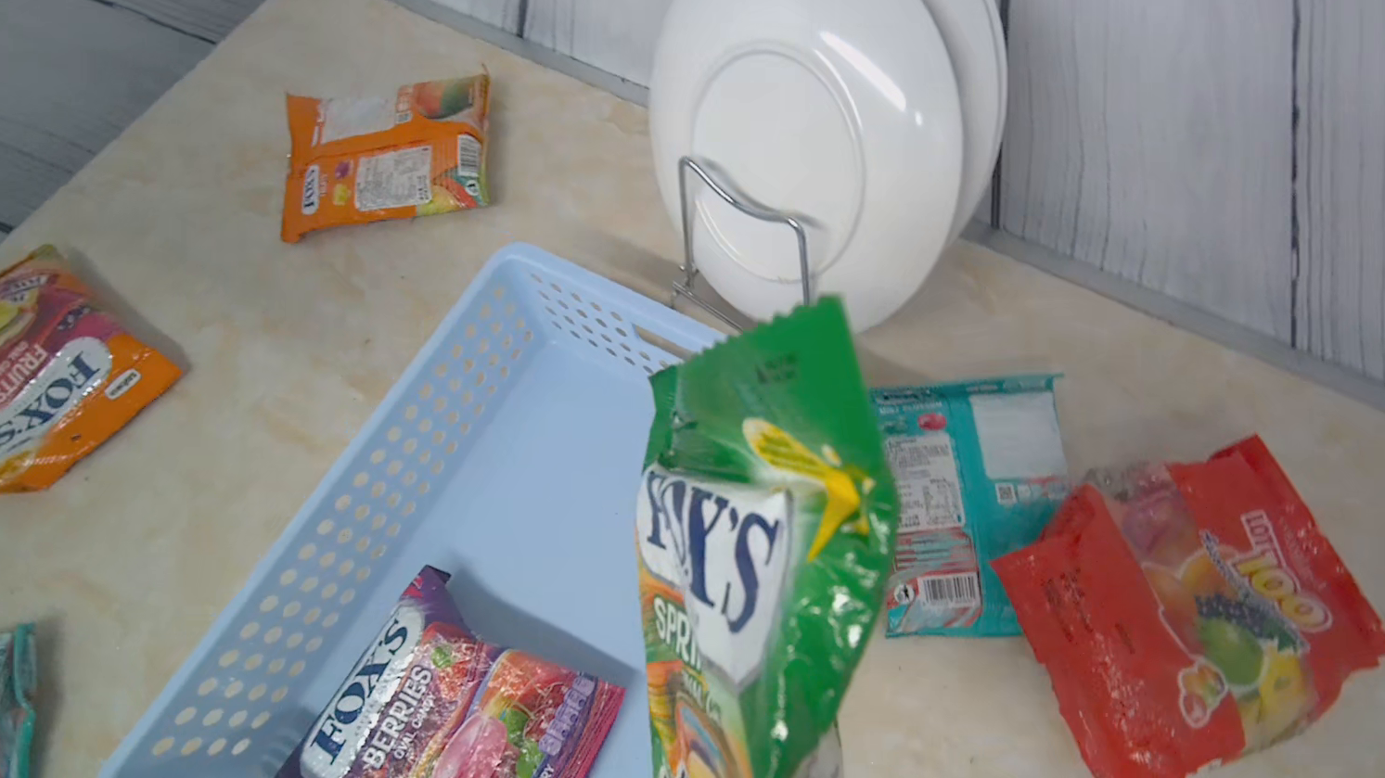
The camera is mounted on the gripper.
[request] Tell me how long the orange candy bag at pixel (387, 159) is, end to end.
[reply] 0.158 m
[request] Which has more distance from the camera: the light blue basket at pixel (486, 475) or the green bag at pixel (764, 498)?
[reply] the light blue basket
[request] Estimate how far the orange candy bag at pixel (387, 159) lies from the teal candy bag at pixel (975, 448) in the physical scene.
[reply] 0.490 m
[request] How far into the scene is the orange candy bag at pixel (387, 159), counting from the camera?
[reply] 0.489 m
